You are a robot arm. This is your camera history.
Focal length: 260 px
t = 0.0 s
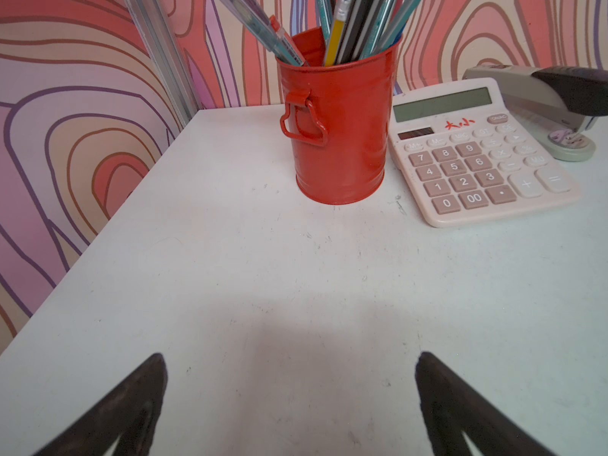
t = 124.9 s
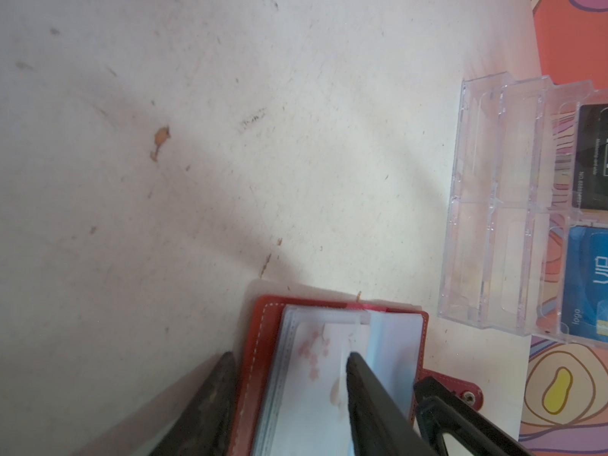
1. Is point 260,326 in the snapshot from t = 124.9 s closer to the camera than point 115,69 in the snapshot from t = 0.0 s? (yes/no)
yes
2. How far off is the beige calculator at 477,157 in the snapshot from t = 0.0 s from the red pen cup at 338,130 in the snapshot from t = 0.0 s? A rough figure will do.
133 mm
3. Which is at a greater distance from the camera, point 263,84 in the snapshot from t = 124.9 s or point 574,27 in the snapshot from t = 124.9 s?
point 574,27 in the snapshot from t = 124.9 s
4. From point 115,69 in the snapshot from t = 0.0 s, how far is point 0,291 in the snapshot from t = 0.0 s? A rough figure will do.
273 mm
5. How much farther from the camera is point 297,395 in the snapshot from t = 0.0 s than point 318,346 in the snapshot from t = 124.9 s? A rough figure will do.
42 mm
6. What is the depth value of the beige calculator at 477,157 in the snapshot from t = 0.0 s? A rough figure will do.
232 mm
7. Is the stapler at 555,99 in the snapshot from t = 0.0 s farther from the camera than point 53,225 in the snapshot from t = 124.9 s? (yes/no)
yes
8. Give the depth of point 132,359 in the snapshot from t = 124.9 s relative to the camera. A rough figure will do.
76 mm
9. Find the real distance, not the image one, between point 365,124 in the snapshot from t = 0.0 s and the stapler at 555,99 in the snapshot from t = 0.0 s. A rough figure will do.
187 mm
